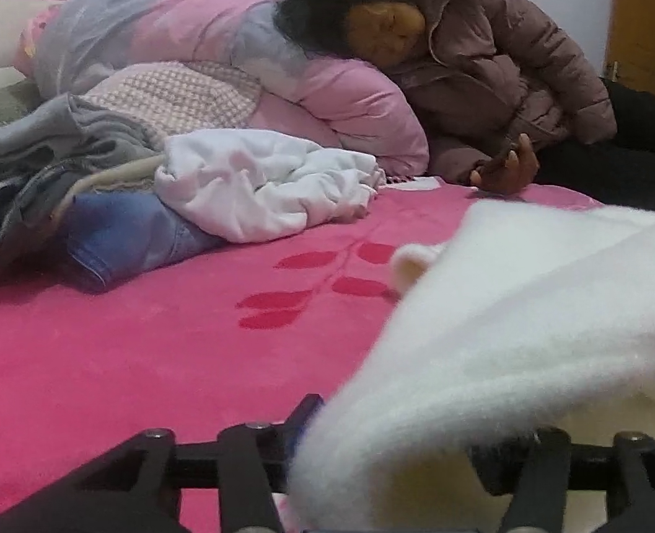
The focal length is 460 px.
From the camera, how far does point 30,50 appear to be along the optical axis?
72.3 centimetres

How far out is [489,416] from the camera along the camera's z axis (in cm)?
8.2

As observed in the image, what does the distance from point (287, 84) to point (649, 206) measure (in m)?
0.68

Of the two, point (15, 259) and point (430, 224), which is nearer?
point (15, 259)

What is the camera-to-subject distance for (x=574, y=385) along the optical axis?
8.0 centimetres

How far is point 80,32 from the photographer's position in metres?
0.69

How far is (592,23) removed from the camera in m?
1.94

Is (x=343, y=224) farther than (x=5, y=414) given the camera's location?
Yes

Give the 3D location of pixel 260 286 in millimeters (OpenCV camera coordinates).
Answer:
(-53, 15, 360)

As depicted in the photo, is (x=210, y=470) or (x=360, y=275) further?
(x=360, y=275)

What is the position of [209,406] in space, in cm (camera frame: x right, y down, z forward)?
(-6.0, 6.8, 21.7)

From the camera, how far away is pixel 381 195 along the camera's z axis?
0.64m

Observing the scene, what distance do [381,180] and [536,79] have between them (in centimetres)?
45.7

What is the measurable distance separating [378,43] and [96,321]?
0.61 metres

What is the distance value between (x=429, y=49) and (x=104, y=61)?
22.39 inches

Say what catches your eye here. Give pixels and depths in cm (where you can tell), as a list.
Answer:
- pink bedspread [79,368]: 23.4 cm
- brown padded coat [499,51]: 76.9 cm
- pink quilt [238,57]: 66.5 cm
- white sweater [561,331]

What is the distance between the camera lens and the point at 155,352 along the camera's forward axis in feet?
0.85

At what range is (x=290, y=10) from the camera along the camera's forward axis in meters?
0.65
